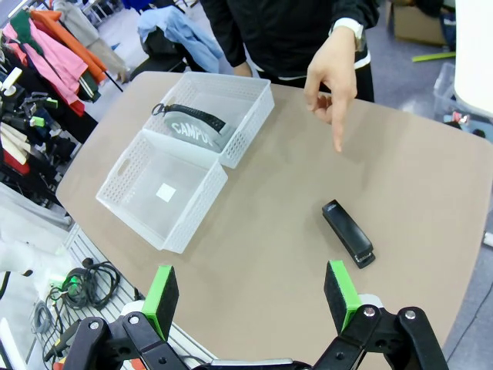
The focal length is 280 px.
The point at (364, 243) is 6 centimeters above the table.
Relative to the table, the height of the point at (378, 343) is 35 centimeters.
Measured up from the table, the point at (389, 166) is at 0 centimeters.
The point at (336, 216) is 4 centimeters above the table.
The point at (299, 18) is 14 centimeters above the table.
